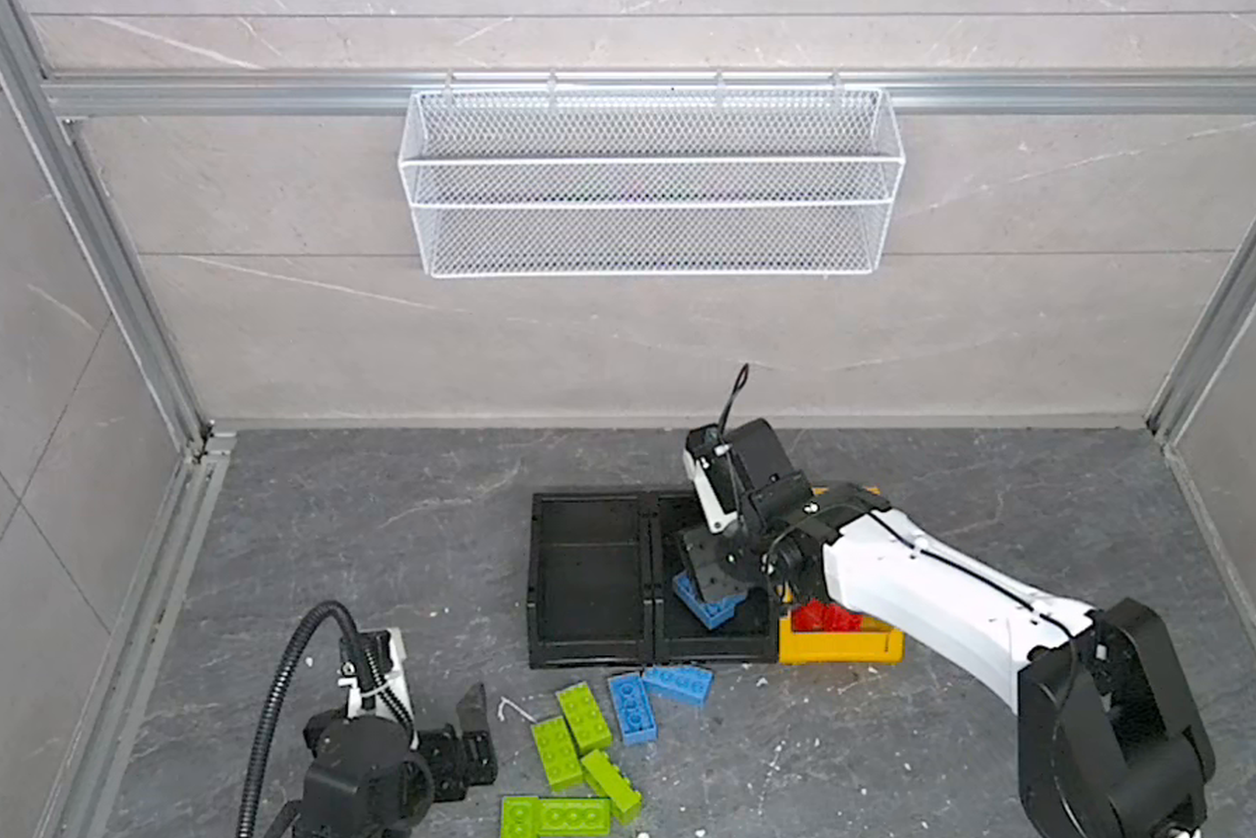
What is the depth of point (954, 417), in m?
1.269
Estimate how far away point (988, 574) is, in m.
0.632
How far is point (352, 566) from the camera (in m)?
1.101
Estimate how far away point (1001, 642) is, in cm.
58.4
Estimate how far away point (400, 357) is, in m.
1.197
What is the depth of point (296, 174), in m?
1.016
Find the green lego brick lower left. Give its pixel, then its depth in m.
(518, 817), 0.914 m
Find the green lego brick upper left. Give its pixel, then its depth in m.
(563, 767), 0.934 m
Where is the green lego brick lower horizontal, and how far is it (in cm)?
(553, 817), 91.6 cm
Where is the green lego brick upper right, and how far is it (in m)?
(585, 722), 0.961 m
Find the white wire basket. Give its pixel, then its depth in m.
(719, 197), 0.958 m
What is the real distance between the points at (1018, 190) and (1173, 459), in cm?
45.4
